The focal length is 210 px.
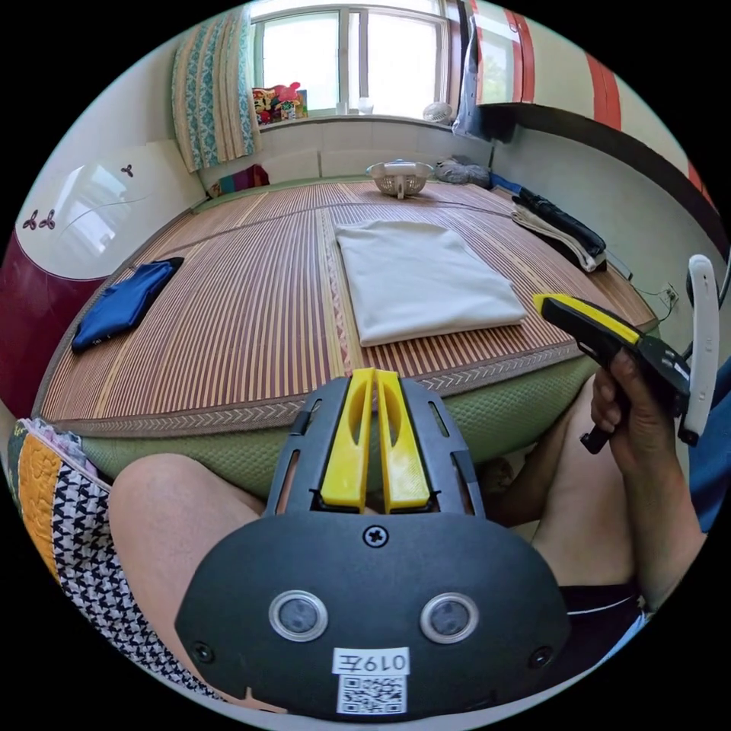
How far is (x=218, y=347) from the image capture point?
26.9 cm

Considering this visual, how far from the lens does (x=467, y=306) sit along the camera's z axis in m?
0.293

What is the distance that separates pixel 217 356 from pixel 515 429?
44.8 centimetres

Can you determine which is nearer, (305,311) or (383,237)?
(305,311)

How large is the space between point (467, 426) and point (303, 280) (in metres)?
0.347

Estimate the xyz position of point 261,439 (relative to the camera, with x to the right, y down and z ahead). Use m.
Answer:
(-0.119, 0.076, 0.211)

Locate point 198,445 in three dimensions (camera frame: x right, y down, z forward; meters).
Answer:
(-0.207, 0.091, 0.199)

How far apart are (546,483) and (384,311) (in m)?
0.425

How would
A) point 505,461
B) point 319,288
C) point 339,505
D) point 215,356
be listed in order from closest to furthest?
point 339,505, point 215,356, point 319,288, point 505,461

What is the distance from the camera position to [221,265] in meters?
0.408

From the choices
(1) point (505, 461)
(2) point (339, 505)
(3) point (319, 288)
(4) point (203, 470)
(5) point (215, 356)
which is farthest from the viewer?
(1) point (505, 461)

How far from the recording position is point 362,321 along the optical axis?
287mm

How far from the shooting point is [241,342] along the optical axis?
10.85 inches

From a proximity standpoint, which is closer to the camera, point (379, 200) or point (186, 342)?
point (186, 342)

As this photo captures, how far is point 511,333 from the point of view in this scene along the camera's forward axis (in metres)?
0.295

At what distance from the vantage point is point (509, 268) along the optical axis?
405 millimetres

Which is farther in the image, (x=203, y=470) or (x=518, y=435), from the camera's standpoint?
(x=518, y=435)

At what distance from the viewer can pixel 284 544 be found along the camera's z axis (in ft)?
0.140

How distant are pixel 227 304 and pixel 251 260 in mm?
162

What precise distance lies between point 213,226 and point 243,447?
3.147 feet

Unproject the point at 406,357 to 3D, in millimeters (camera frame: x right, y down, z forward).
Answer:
(48, -17, 274)

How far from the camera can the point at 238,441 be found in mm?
207

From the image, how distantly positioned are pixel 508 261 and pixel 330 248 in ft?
1.402
